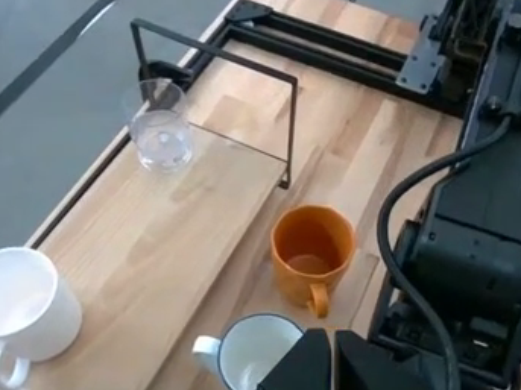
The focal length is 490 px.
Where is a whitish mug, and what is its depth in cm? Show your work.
Location: (252, 355)
Edges: (216, 374), (273, 314)
Size in the image = √((273 - 216)² + (374 - 314)²) = 83 px
Actual size ≈ 7.6 cm
Depth = focal length · actual size / size in the image = 490 · 7.6 / 83 = 44.9 cm
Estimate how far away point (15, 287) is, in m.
0.430
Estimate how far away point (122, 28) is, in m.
2.073
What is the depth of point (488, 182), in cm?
27.4
